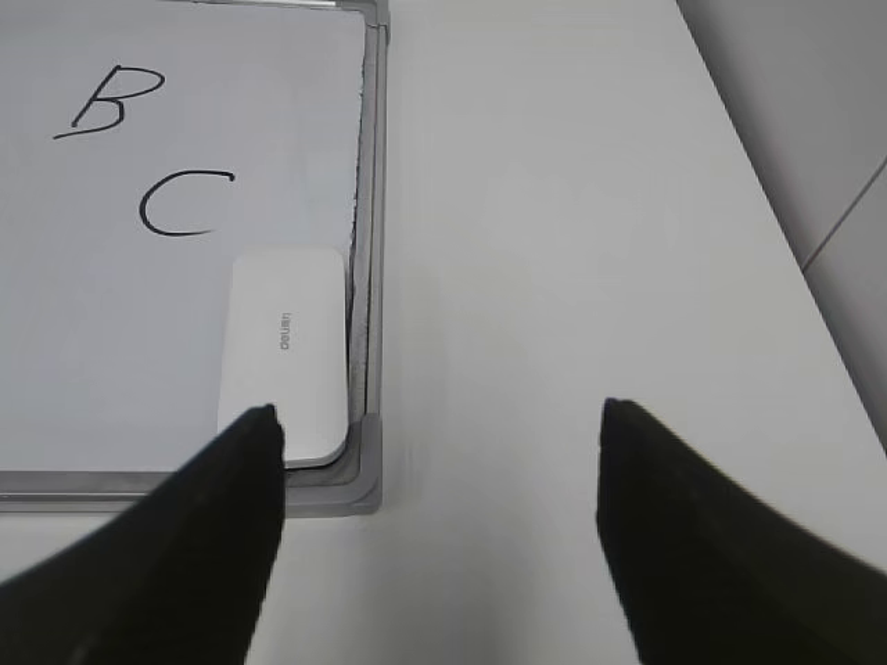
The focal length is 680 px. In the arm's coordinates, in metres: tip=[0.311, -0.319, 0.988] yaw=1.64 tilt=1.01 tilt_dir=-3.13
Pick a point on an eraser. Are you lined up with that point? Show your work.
Eraser: at (284, 355)
Going straight down, the gripper lands at: (386, 627)
Offset right in the picture: about -0.054 m
Offset up in the picture: about 0.119 m
Picture right, in the arm's axes = (cos(yaw), sin(yaw)) = (cos(1.64), sin(1.64)) = (-0.069, 0.998)
Picture up, in the arm's axes = (-sin(yaw), cos(yaw)) = (-0.998, -0.069)
Move = offset right * picture right + offset up * picture up = -0.054 * (-0.069, 0.998) + 0.119 * (-0.998, -0.069) = (-0.115, -0.062) m
Target = tip + move = (0.311, -0.319) + (-0.115, -0.062) = (0.196, -0.381) m
Distance to move = sqrt((-0.115)^2 + (-0.062)^2) = 0.131 m
Lined up (within 0.02 m)? 0.131 >= 0.02, so no
